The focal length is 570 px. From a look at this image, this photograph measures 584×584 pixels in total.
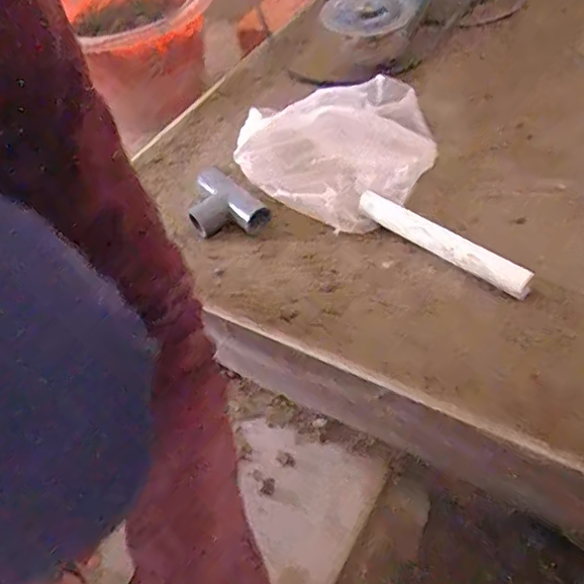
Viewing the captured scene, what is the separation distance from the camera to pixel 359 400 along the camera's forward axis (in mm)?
440

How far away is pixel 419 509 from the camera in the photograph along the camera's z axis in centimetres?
44.1

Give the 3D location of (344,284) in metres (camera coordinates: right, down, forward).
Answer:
(0.043, -0.006, 0.472)

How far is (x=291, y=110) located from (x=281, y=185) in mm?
71

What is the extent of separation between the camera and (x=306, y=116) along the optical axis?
20.31 inches

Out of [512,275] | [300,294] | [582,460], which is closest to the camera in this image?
[582,460]

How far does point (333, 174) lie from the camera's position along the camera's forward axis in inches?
20.05

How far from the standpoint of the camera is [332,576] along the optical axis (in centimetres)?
43.0

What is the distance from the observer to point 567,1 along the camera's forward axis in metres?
0.763

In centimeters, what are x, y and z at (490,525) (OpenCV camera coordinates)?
(14.8, 17.5, 42.2)

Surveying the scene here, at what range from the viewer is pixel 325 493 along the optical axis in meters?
0.457

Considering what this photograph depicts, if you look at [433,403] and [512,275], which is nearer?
[433,403]

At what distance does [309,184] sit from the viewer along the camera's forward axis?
1.671ft

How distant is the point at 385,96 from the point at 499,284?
24.3 cm

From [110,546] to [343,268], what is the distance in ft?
0.934

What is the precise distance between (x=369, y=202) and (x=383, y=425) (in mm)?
191

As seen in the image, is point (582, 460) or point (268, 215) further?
point (268, 215)

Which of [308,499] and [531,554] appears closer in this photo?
[531,554]

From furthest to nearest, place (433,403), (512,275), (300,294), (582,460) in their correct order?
(300,294) > (512,275) > (433,403) > (582,460)

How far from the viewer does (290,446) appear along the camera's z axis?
0.481 m

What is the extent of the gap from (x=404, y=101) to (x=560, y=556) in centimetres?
41.7

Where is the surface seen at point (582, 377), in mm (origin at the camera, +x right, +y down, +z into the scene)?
(202, 59, 393)

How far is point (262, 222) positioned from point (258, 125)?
9.6 cm
